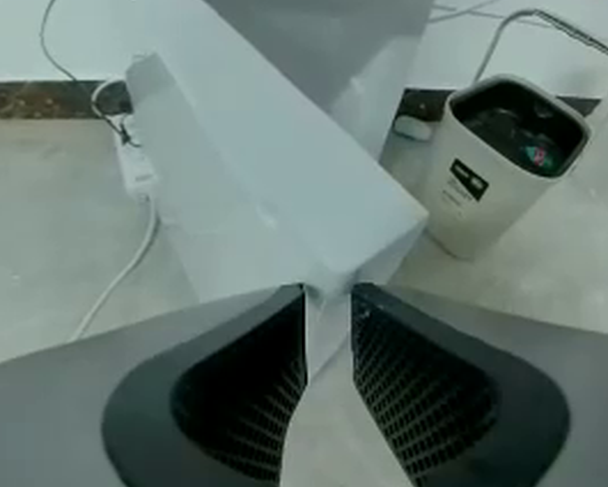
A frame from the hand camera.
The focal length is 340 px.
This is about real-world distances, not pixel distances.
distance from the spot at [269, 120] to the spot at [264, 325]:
8 cm
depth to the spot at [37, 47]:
48 cm
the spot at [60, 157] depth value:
58 cm
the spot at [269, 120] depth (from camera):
13 cm
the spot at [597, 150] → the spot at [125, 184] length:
98 cm
